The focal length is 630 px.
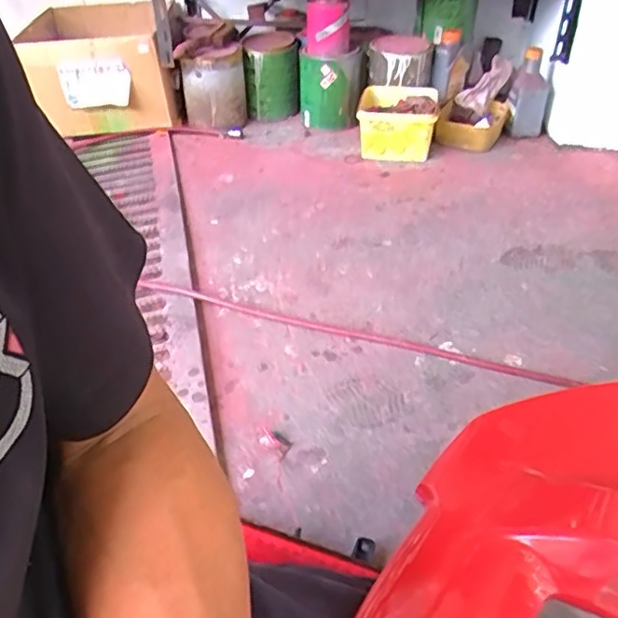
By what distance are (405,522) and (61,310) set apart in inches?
25.78

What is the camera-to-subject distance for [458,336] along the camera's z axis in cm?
106.4

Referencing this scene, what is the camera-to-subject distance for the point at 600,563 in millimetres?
514

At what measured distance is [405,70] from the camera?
162.4 centimetres

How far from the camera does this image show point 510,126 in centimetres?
173.3

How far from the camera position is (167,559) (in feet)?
0.881

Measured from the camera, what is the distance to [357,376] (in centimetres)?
99.7

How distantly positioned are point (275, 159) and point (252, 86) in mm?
284

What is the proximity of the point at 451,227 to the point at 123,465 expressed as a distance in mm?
1171

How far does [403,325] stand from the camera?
109.1cm

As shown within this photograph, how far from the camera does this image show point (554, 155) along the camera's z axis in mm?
1642

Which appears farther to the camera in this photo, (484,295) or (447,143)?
(447,143)

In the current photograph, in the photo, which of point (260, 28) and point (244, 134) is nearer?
point (244, 134)

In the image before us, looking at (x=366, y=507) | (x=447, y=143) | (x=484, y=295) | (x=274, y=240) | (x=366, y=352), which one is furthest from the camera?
(x=447, y=143)

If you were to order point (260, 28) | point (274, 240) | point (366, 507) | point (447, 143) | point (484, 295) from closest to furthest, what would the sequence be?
point (366, 507)
point (484, 295)
point (274, 240)
point (447, 143)
point (260, 28)

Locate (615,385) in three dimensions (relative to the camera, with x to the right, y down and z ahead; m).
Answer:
(0.307, 0.077, 0.633)

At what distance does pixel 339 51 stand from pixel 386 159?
32.2 cm

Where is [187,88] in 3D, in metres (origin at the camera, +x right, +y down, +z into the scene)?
(-0.323, -0.589, 1.680)

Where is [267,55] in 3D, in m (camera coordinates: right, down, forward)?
(-0.111, -0.688, 1.711)

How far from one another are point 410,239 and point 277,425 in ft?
1.833

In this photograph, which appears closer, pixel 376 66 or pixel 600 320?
pixel 600 320

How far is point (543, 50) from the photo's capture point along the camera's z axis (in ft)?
5.377

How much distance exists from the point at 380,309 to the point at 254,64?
37.26 inches
